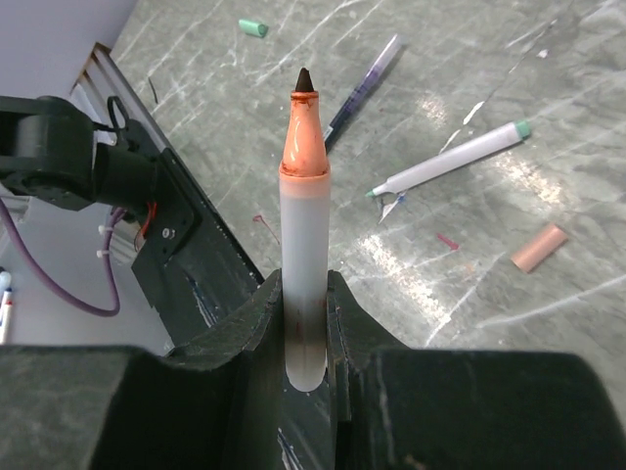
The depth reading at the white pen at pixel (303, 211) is 104 mm.
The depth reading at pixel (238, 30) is 403 mm.
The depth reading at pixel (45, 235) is 584 mm.
